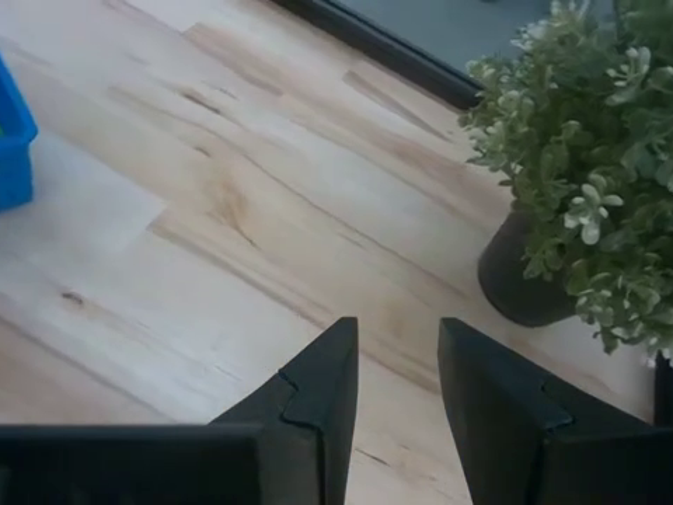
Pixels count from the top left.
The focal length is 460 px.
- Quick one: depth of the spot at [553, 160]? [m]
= 0.168
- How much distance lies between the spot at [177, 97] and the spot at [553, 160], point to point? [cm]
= 25.0
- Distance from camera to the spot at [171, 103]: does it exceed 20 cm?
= Yep
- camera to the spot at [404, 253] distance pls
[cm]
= 29.6
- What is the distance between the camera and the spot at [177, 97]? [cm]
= 31.5
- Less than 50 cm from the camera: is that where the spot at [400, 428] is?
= Yep
